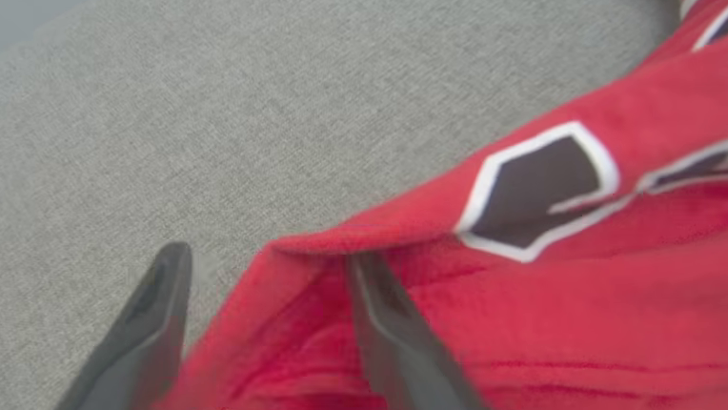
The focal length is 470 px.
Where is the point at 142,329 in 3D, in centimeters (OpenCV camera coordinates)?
(-3.7, 2.1, 7.5)

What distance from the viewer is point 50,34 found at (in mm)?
201

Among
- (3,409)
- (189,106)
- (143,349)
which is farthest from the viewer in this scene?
(189,106)

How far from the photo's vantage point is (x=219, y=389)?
0.095 meters

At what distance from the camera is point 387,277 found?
9.0cm

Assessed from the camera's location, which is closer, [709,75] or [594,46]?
[709,75]

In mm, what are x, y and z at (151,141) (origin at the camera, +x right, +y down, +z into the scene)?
(-79, -23, 165)

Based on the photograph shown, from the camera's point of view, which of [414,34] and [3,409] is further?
[414,34]

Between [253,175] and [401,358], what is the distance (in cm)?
9.9

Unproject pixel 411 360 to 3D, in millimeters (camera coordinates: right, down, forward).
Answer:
(7, 24, 75)

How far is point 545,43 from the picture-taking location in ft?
0.617

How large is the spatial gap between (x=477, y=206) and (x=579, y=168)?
18 mm

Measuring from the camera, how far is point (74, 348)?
129 millimetres

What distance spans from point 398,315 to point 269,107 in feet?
0.368

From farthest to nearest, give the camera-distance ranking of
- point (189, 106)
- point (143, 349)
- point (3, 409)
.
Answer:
point (189, 106), point (3, 409), point (143, 349)

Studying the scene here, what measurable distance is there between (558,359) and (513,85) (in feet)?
0.364

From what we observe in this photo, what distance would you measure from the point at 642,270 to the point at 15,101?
8.79 inches

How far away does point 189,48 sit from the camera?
18.9 centimetres

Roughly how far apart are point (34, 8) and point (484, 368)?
1.752ft

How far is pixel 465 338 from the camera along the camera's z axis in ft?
0.313

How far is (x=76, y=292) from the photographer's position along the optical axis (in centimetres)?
13.7

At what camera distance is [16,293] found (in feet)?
0.448

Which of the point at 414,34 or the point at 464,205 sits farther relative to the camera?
the point at 414,34
